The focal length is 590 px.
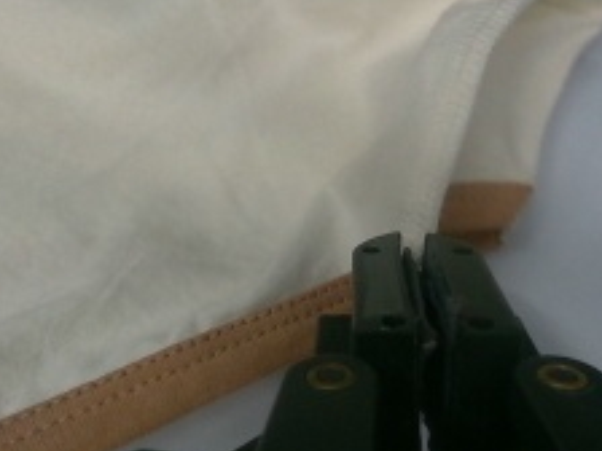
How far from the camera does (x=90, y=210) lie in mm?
170

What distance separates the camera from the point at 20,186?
17.6 centimetres

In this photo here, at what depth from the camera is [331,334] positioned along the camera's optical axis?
0.087 meters

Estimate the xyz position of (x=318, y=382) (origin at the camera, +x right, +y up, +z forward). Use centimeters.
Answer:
(0.2, -2.0, 7.2)

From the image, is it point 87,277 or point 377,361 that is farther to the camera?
point 87,277

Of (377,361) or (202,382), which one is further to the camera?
(202,382)

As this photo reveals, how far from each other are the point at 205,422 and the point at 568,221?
0.093 metres

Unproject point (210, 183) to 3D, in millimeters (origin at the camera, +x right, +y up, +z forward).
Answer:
(-25, 12, 172)

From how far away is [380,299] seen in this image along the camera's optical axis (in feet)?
0.276

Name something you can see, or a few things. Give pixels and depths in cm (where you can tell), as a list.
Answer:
- tan strap [55, 422]
- folded cream cloth bag [119, 135]: 18.3 cm

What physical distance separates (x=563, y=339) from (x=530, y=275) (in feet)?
0.051

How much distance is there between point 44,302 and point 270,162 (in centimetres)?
7.1

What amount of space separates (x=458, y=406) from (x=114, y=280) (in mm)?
105

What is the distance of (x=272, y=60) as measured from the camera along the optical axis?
19.4 cm

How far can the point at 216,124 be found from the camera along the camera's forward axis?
0.601 ft

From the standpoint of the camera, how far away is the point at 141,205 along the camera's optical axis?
16.9 centimetres

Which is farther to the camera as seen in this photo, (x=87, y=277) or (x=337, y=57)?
(x=337, y=57)

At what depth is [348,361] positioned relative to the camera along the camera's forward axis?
7.4 cm
